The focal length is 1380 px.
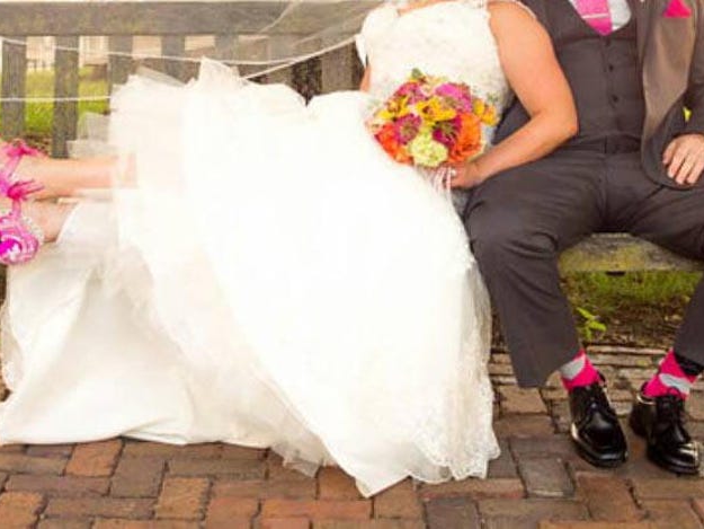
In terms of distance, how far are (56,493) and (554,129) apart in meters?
1.84

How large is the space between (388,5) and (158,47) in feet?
2.78

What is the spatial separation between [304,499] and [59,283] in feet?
3.50

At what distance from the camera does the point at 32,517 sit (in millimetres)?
3752

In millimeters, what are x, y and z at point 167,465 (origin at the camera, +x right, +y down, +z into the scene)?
(-552, 599, 4121)

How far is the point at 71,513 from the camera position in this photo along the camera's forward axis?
3780 mm

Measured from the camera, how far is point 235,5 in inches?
192

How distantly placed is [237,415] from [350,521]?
59cm

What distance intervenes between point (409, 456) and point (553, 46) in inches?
56.2

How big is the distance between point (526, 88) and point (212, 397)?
1360 mm

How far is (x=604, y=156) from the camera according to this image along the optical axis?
4384 mm

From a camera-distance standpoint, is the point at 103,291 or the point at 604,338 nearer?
the point at 103,291

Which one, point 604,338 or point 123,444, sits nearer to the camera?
point 123,444

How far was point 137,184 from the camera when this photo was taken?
4.10 meters

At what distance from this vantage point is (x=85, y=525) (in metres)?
3.72

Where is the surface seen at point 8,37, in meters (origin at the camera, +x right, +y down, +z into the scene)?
(-1.20, -0.79, 4.81)

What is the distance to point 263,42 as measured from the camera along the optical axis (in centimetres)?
490

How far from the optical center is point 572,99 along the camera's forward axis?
171 inches

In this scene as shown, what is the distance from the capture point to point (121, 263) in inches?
160

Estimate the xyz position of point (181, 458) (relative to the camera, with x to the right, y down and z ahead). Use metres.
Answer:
(-0.51, 0.59, 4.18)

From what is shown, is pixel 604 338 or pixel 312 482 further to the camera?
pixel 604 338
